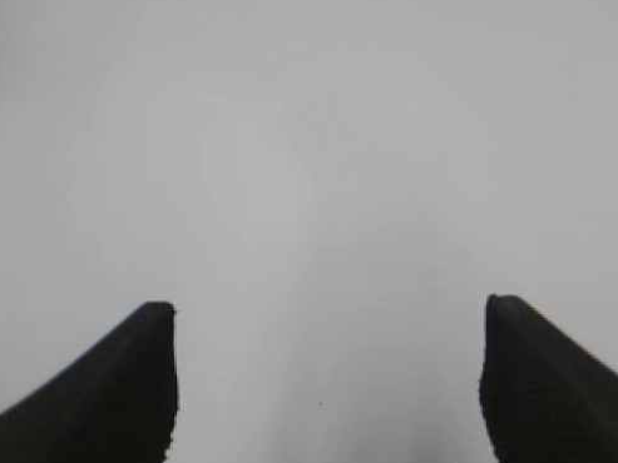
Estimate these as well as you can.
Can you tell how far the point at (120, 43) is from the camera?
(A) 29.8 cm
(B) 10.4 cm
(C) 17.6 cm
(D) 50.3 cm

(D)

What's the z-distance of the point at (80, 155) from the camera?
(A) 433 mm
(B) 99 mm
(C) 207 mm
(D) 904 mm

(A)

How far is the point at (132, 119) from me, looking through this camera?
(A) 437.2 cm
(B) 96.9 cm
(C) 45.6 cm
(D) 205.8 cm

(C)

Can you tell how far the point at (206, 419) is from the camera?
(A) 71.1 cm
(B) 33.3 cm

(B)

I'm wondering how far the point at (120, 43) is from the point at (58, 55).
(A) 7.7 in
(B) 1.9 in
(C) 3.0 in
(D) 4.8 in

(B)

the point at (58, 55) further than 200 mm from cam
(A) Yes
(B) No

(A)

